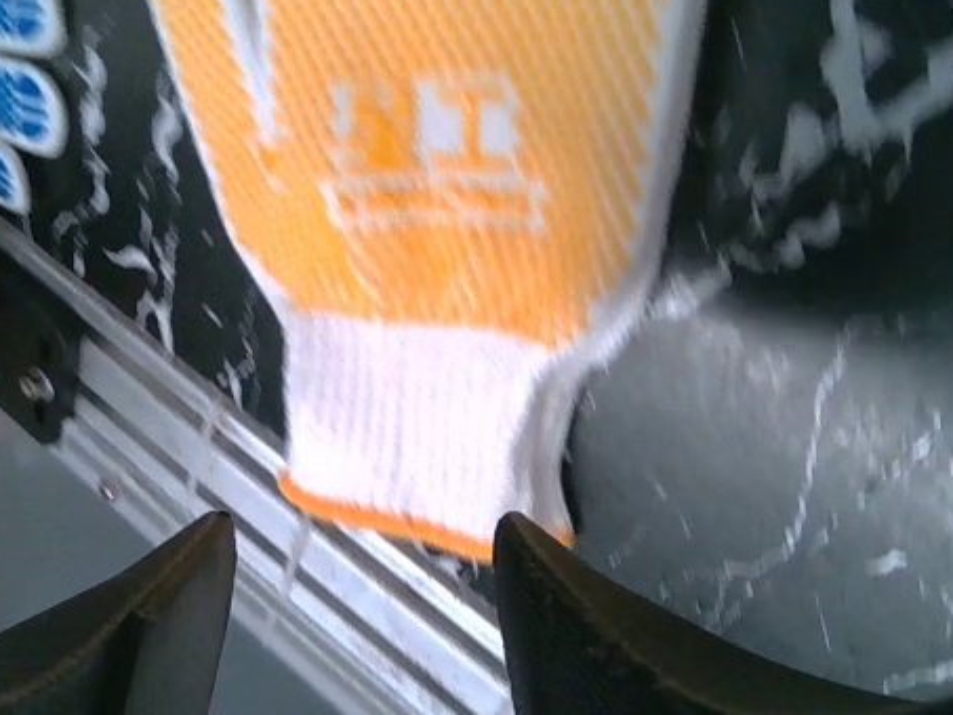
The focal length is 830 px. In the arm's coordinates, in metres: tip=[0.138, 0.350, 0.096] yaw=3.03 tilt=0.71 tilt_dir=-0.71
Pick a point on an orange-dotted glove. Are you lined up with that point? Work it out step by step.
Orange-dotted glove: at (434, 95)
Where the gripper would land, going straight down: (527, 400)
Offset right in the image ≈ -0.029 m
Offset up in the image ≈ 0.066 m
Image right, in the arm's axes = (cos(yaw), sin(yaw)) = (cos(3.03), sin(3.03)) = (-0.994, 0.111)
Image up, in the arm's axes = (-sin(yaw), cos(yaw)) = (-0.111, -0.994)
Move = offset right · image right + offset up · image up = -0.029 · (-0.994, 0.111) + 0.066 · (-0.111, -0.994) = (0.022, -0.069) m
Target = tip + move = (0.138, 0.350) + (0.022, -0.069) = (0.160, 0.281) m
Distance to move = √(0.022² + (-0.069)²) = 0.072 m
Lined up (within 0.02 m)? 0.072 ≥ 0.02, so no
